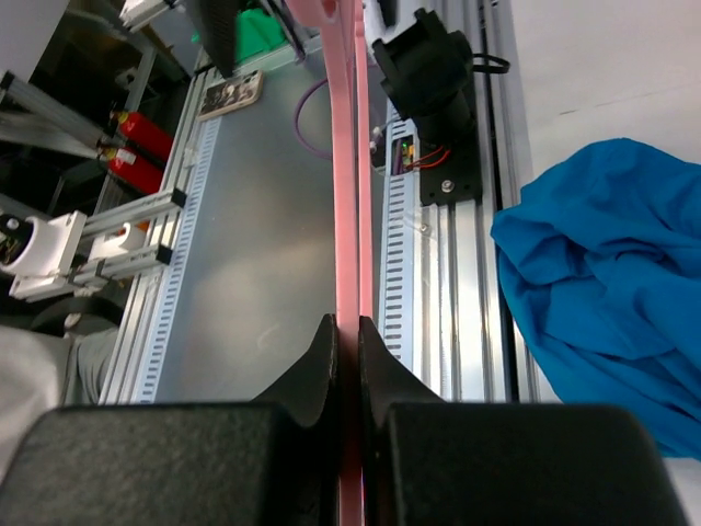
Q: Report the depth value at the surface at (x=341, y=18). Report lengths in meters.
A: Around 0.119 m
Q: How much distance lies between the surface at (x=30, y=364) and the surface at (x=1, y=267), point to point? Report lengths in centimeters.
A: Around 38.3 cm
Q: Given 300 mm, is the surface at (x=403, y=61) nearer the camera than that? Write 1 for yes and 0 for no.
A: 0
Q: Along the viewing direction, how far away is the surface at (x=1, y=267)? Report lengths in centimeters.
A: Around 78.8 cm
